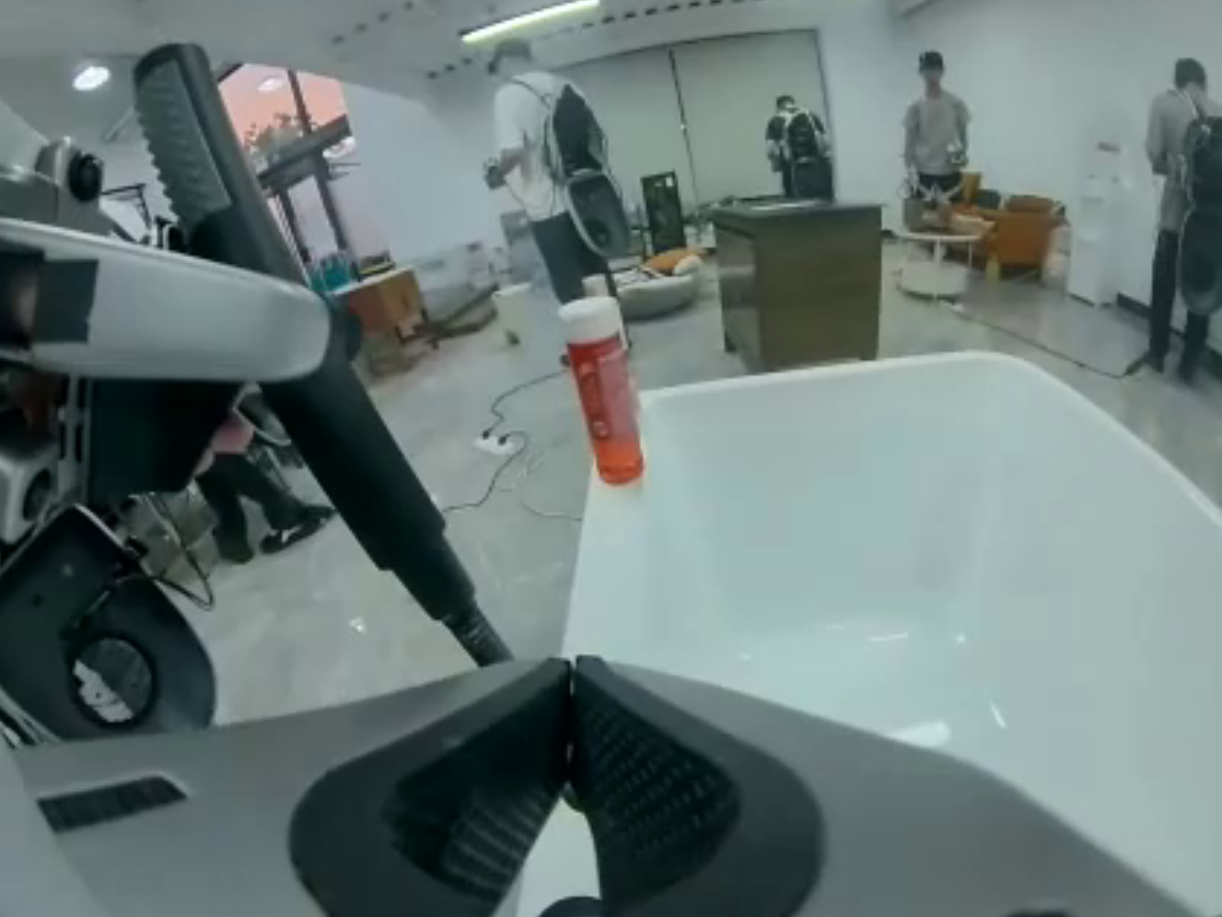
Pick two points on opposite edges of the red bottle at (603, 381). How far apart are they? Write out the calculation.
Actual size ≈ 21.5 cm
Opposite edges: (586, 298), (625, 480)
Size in pixels = √((625 - 586)² + (480 - 298)²) = 186 px
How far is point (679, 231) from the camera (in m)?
4.502
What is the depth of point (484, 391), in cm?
258.9
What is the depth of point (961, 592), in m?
0.658
